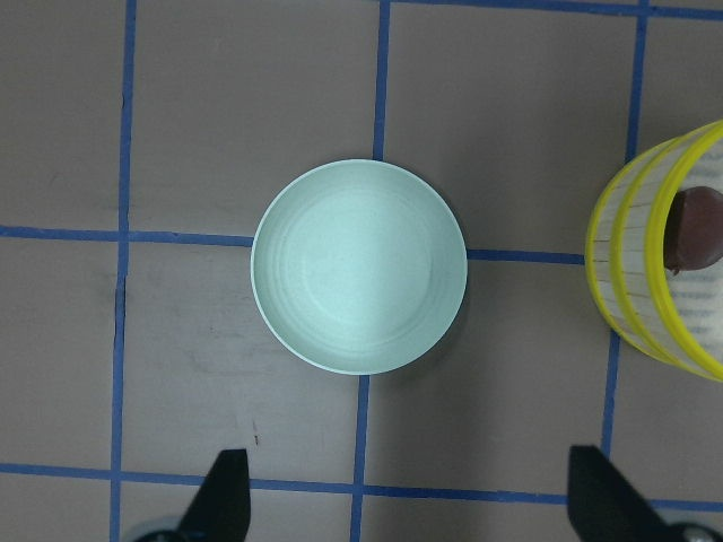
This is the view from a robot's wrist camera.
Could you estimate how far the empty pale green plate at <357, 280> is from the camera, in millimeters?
508 mm.
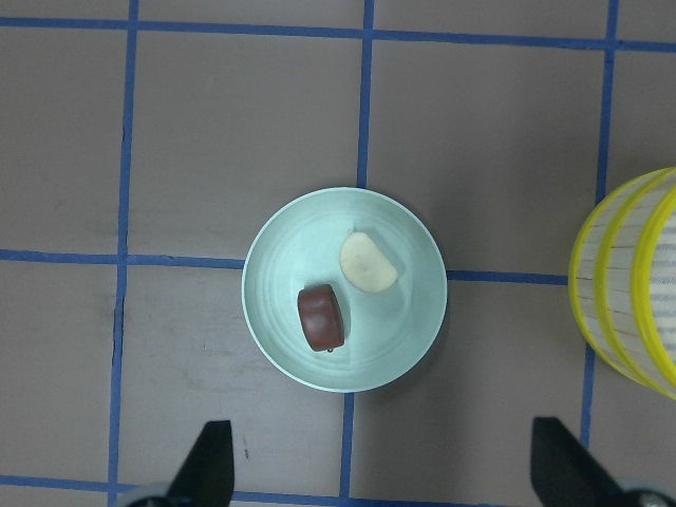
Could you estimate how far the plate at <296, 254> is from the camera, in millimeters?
500 mm.
